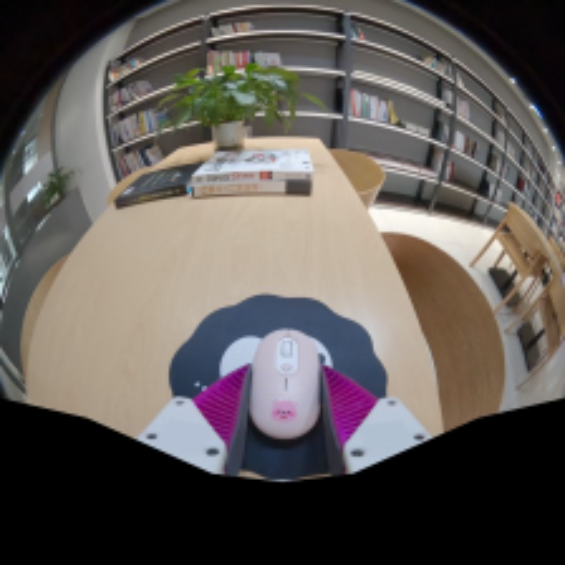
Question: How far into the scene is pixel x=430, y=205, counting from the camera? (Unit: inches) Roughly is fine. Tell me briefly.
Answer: Pixel x=430, y=205 sits 73 in from the camera.

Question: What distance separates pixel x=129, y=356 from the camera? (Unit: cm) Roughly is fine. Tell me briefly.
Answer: The z-distance from the camera to pixel x=129, y=356 is 20 cm.

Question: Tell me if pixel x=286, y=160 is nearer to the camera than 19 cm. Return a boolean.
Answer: false

